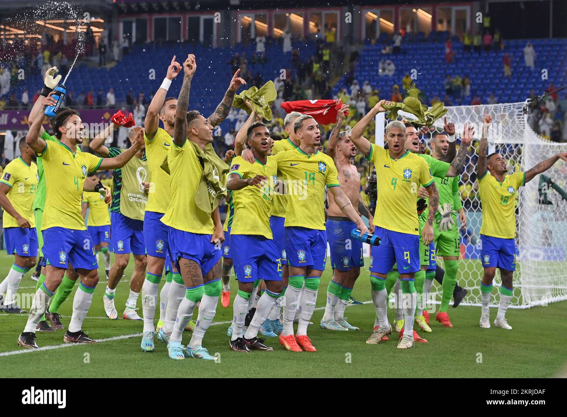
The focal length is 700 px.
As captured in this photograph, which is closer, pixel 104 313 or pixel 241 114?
pixel 104 313

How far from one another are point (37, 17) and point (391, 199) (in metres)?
29.8

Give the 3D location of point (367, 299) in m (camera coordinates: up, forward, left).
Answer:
(-1.58, 12.18, -1.47)

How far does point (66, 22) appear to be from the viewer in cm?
3141

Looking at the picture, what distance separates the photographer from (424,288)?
369 inches

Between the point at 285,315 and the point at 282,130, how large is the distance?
1732 centimetres

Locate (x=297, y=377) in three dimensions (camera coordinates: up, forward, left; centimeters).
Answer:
(-133, 552, -11)

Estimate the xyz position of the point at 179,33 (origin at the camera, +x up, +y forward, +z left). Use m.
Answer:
(8.15, 32.66, 4.86)

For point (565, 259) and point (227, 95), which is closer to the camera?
point (227, 95)

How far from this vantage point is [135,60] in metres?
30.2

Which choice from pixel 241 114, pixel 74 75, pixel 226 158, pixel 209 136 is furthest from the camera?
pixel 74 75

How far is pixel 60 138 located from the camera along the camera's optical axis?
690 centimetres

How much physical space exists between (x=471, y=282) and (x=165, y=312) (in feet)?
30.1

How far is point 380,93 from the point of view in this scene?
2656cm

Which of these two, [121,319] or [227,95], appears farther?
[121,319]

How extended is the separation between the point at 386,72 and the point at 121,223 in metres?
20.7

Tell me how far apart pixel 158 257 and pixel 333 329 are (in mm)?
2619

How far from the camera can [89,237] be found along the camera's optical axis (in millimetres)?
6828

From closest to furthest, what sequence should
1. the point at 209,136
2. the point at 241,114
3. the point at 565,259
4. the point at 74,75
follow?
the point at 209,136 → the point at 565,259 → the point at 241,114 → the point at 74,75

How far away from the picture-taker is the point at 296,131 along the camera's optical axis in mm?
7145

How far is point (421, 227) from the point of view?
8.82m

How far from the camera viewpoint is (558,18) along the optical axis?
29.5 m

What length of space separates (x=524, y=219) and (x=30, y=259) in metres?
8.11
